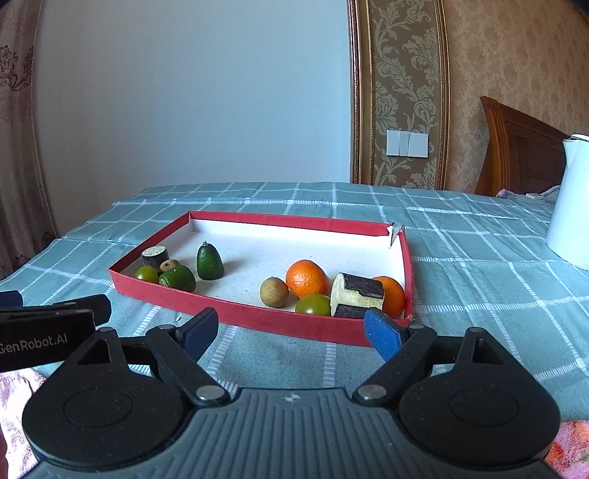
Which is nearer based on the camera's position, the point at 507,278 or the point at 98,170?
the point at 507,278

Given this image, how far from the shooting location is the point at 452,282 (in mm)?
289

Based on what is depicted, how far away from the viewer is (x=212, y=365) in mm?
198

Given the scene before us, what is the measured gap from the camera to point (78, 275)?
31.4 cm

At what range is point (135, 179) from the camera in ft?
2.848

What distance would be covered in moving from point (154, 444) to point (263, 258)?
312 mm

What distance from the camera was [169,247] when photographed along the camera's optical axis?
367 millimetres

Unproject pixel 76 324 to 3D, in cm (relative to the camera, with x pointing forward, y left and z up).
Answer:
(10.0, 10.5, -3.9)

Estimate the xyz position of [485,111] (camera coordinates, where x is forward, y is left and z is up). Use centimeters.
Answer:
(85.2, -82.8, 57.1)

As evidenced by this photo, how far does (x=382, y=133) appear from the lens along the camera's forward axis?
0.833 meters

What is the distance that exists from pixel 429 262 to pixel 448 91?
0.853 metres

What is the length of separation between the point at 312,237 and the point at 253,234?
87 millimetres

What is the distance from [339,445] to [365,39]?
38.51 inches

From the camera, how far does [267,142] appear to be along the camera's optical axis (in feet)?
2.852

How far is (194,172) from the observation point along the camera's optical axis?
88.9 cm

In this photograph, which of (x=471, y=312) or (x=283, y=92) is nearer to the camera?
(x=471, y=312)

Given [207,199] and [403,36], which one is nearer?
[207,199]
